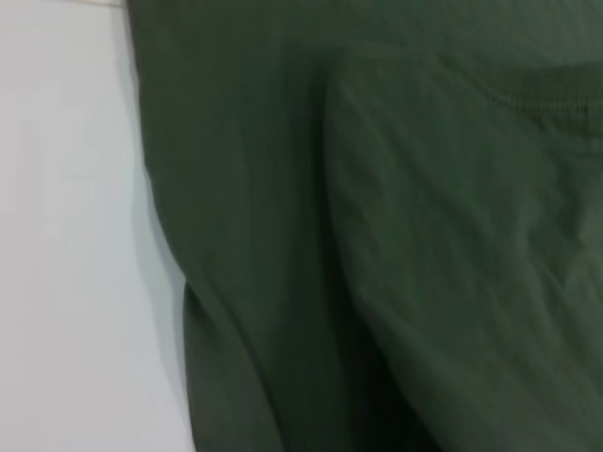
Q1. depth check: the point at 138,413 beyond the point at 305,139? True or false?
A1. False.

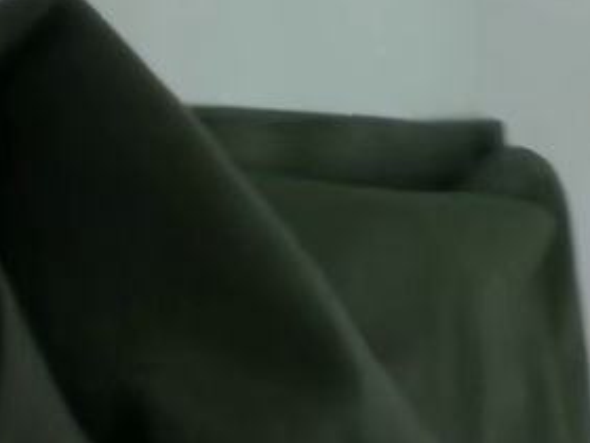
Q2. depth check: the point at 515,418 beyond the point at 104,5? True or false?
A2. True.

